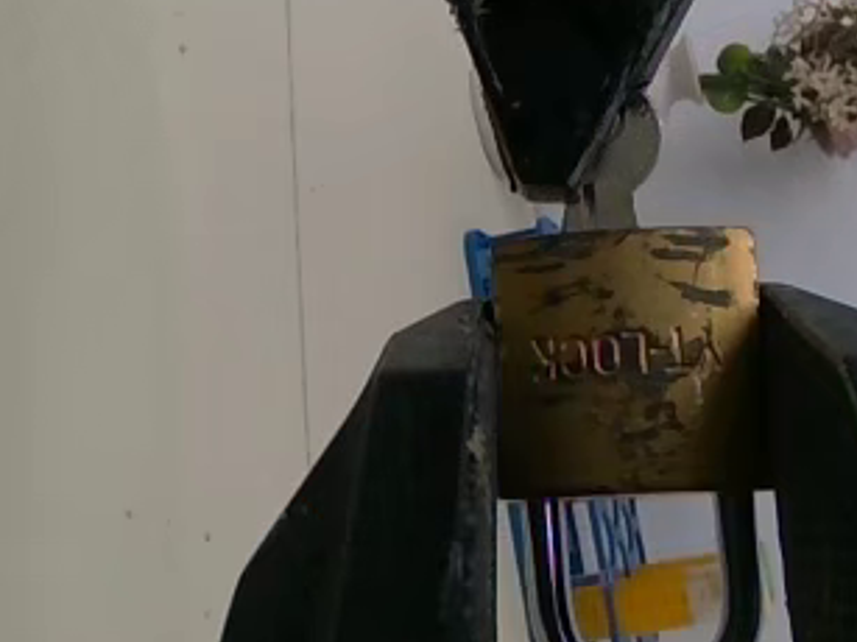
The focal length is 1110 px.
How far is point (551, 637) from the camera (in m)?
0.106
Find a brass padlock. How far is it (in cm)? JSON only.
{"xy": [626, 327], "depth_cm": 9.6}
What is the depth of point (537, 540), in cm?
10.3
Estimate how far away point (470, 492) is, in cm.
7.2
